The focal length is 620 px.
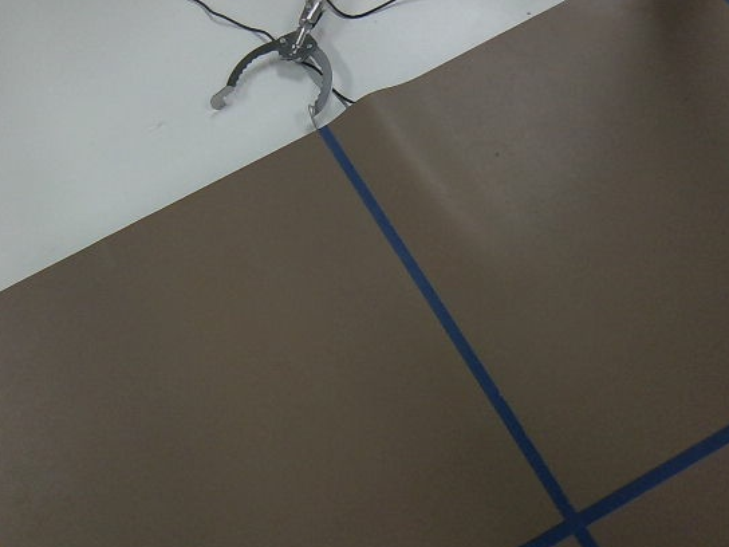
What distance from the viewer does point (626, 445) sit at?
44.6 cm

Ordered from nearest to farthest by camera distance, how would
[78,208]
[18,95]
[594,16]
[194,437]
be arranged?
1. [194,437]
2. [594,16]
3. [78,208]
4. [18,95]

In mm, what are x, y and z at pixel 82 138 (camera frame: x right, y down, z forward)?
(-347, -166, 764)

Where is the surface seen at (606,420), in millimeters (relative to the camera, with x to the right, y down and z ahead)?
(176, 107, 455)

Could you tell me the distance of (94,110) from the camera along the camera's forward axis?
2.564ft

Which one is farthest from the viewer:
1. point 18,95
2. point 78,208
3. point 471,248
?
point 18,95

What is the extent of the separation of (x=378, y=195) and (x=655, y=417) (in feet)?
0.930

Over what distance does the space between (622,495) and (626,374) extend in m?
0.087

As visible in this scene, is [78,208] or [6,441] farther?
[78,208]

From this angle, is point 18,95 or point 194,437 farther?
point 18,95

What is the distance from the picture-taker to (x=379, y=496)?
0.453m

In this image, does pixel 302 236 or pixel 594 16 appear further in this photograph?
pixel 594 16

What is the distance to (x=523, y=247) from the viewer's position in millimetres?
518

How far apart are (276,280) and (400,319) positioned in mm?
113

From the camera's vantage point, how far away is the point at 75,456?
0.495m

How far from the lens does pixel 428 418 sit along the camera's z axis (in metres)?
0.472

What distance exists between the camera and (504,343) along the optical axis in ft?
1.599

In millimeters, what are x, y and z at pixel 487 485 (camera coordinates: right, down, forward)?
(88, 153, 447)

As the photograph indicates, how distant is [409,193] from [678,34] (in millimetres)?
296

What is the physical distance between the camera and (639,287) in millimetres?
491

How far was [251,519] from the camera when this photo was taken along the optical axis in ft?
1.503

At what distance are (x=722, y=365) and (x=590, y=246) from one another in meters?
0.130

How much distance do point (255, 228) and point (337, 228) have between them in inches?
2.94
